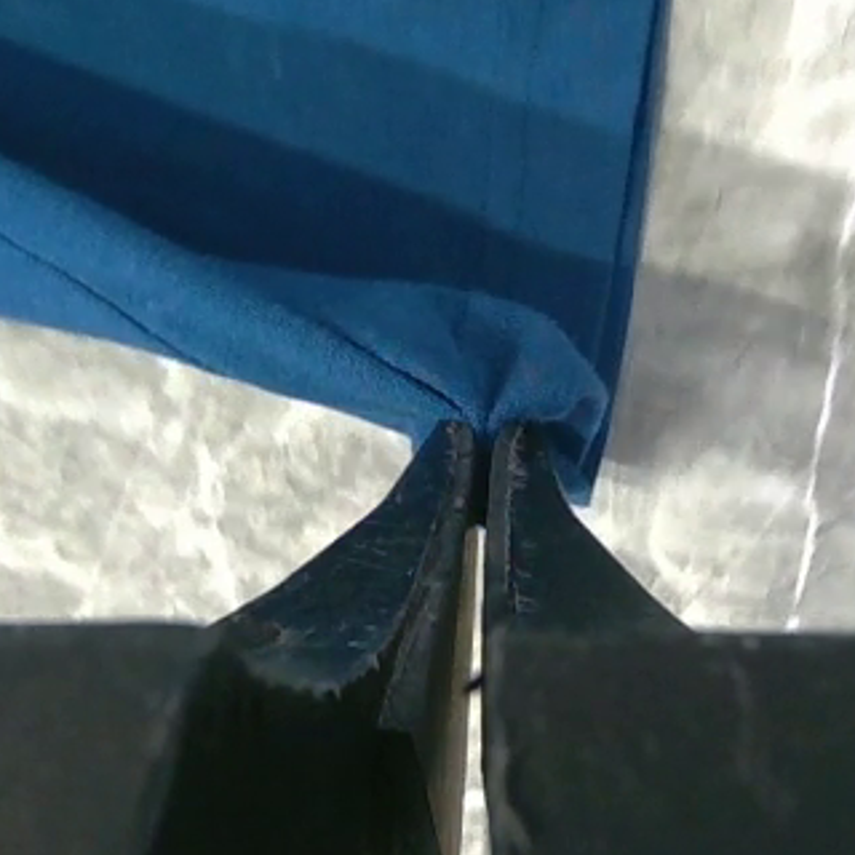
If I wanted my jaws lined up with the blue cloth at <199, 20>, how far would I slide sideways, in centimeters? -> Left 5.7 centimeters
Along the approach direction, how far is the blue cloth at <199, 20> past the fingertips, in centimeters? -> 8.6 centimeters
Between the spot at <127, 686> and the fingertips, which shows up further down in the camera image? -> The spot at <127, 686>
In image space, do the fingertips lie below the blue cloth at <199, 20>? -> Yes
